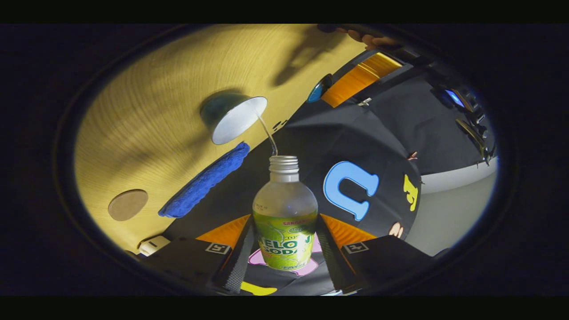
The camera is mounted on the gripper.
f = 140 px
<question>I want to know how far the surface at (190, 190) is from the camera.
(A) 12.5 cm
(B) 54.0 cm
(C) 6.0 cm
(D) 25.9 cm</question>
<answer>D</answer>
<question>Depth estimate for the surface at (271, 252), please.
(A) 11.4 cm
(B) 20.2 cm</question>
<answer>A</answer>
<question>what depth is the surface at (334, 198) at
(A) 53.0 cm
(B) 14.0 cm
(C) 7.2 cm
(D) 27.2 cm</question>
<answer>A</answer>
